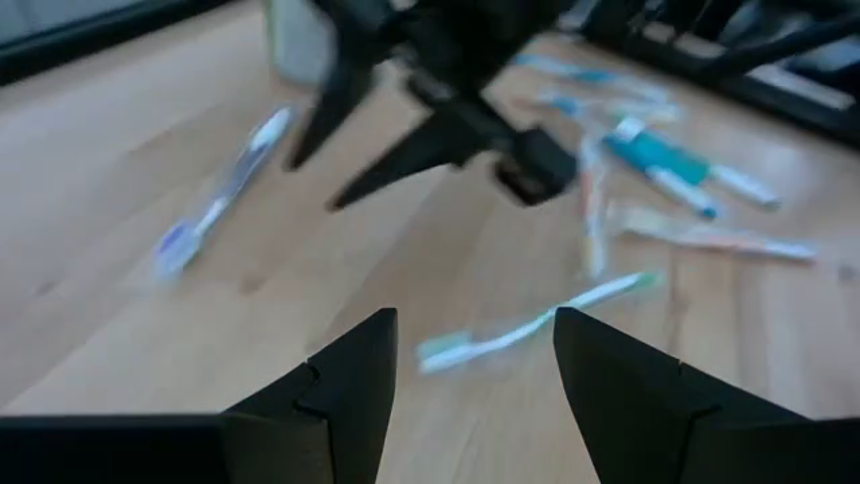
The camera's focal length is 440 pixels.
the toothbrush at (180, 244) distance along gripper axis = 14.1 cm
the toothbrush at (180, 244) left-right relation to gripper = left
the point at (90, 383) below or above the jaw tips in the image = below
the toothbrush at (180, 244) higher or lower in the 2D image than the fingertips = higher
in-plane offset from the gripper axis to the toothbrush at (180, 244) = left: 15.8 cm, down: 3.0 cm
